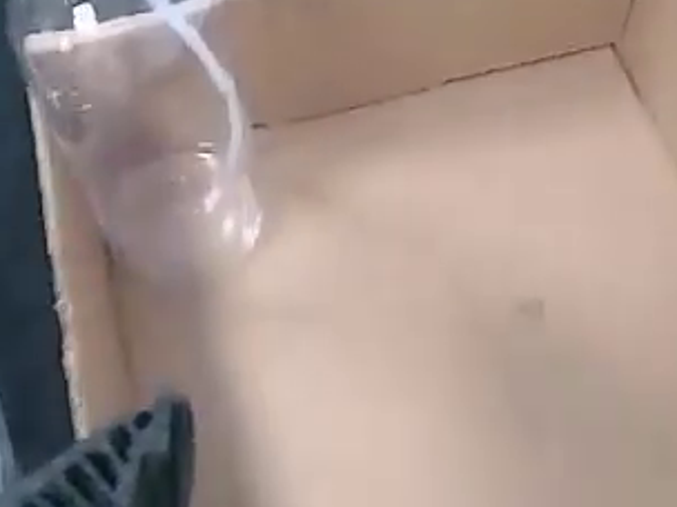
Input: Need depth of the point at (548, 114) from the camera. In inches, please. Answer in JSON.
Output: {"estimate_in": 10.3}
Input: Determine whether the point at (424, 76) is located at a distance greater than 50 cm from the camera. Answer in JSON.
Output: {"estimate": false}
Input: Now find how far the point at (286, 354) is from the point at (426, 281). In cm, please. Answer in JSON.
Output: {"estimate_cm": 3.7}
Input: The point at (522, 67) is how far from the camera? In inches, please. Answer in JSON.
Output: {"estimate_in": 10.5}
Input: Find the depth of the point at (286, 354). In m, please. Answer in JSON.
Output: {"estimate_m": 0.237}
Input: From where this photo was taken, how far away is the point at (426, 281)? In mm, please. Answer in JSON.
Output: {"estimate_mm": 240}
